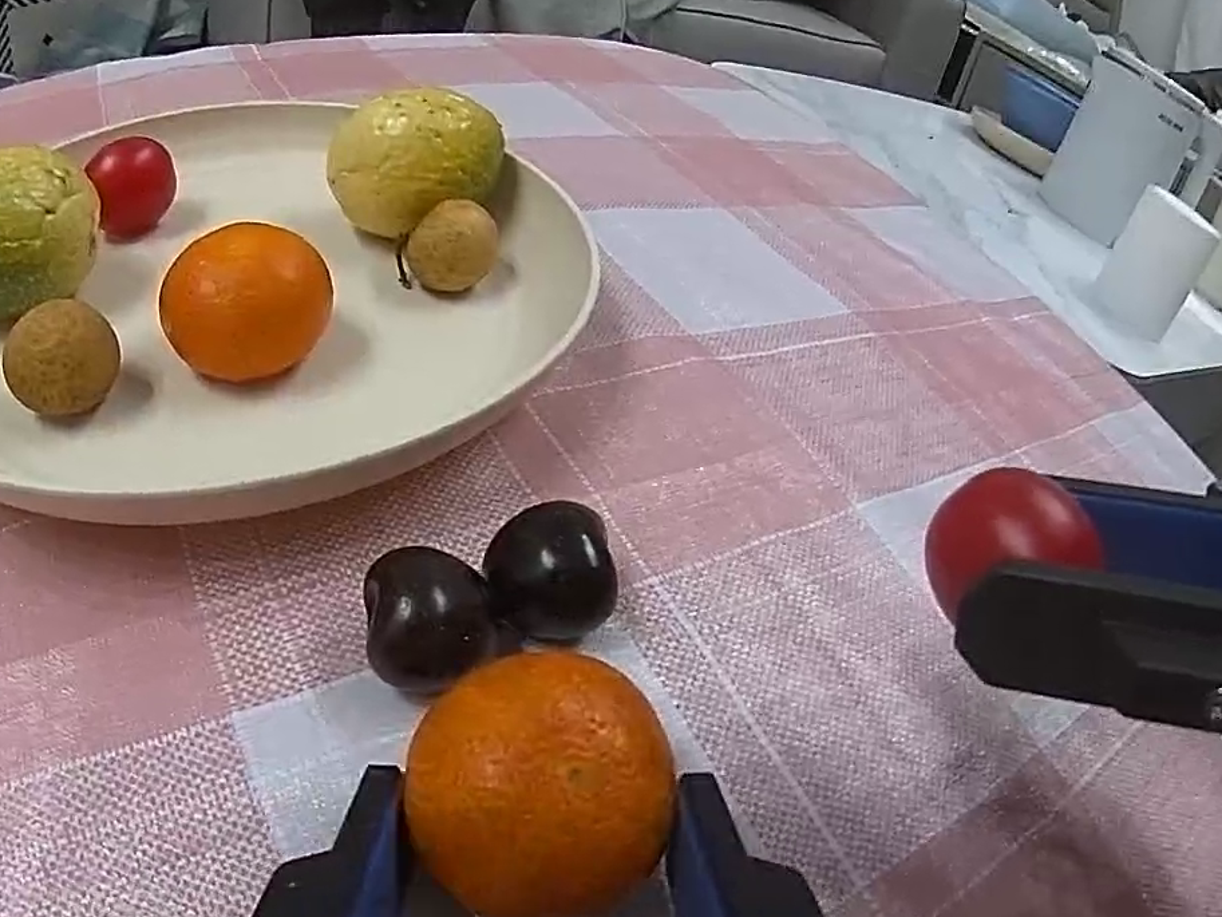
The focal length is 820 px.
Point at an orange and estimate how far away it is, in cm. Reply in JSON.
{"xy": [542, 781], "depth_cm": 10.9}
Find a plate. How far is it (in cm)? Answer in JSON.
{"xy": [408, 370], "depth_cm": 22.4}
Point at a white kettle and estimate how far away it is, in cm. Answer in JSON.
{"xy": [1137, 129], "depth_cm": 70.2}
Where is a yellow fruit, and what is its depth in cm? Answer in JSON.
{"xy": [408, 153], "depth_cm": 23.4}
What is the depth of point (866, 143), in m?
0.82
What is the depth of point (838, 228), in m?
0.36
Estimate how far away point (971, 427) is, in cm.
26.8
